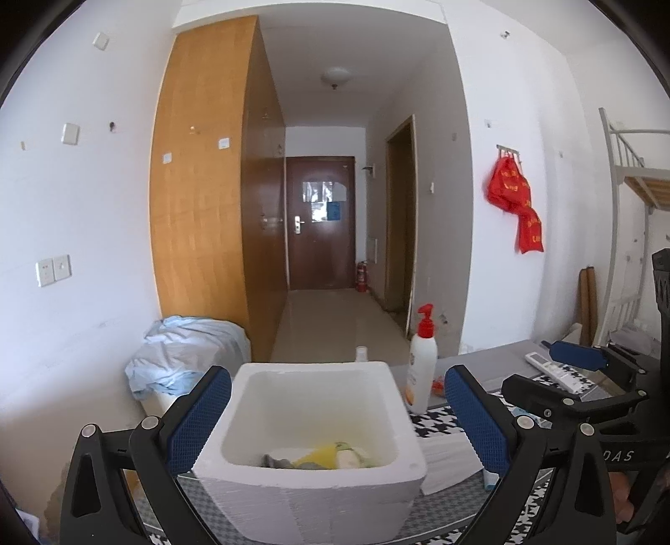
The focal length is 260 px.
Operator: Would you say the surface at column 278, row 265 or the surface at column 298, row 460 is farther from the camera?
Robot: surface at column 278, row 265
Operator: whats closer to the camera the surface at column 369, row 312 or the surface at column 415, row 188
Robot: surface at column 415, row 188
Operator: I want the one farther from the camera, the white foam box at column 310, row 461 or the surface at column 302, row 255.
Robot: surface at column 302, row 255
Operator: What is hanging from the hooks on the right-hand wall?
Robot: Red bags
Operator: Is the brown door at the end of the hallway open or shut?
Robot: Shut
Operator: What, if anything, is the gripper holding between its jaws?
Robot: Nothing appears to be held
